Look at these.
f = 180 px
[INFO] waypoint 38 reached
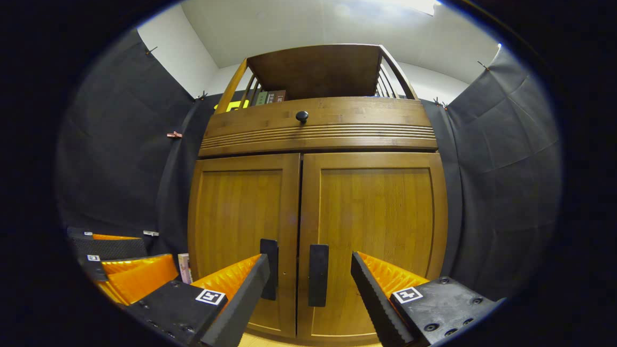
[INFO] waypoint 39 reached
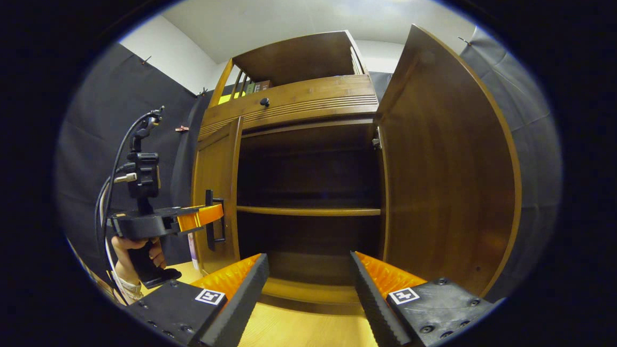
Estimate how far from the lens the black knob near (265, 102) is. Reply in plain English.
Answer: Roughly 41.5 centimetres.
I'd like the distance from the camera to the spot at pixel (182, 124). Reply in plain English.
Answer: The camera is 97.5 centimetres from the spot at pixel (182, 124).
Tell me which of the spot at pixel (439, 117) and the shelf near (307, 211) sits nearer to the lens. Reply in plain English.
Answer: It's the spot at pixel (439, 117).
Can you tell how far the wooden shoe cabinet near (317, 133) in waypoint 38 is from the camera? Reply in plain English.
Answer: 33.5 centimetres from the camera.
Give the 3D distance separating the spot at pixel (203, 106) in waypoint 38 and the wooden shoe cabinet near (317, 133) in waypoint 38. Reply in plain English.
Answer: Looks like 108.2 centimetres.
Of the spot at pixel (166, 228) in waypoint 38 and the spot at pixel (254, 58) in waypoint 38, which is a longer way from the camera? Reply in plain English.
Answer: the spot at pixel (166, 228) in waypoint 38
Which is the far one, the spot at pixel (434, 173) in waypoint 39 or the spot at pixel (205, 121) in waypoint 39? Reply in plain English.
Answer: I'd go with the spot at pixel (205, 121) in waypoint 39.
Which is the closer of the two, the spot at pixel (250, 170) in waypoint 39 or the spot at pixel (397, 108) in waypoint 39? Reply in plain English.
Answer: The spot at pixel (397, 108) in waypoint 39 is nearer.
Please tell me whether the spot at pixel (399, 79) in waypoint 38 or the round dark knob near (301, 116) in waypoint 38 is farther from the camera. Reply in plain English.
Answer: The spot at pixel (399, 79) in waypoint 38, I'd say.
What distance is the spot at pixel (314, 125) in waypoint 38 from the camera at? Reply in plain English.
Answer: Its depth is about 34.4 centimetres.
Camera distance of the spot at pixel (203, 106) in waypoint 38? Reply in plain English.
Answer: About 96.3 centimetres from the camera.
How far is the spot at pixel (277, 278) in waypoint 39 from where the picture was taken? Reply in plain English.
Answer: 48.2 centimetres from the camera.
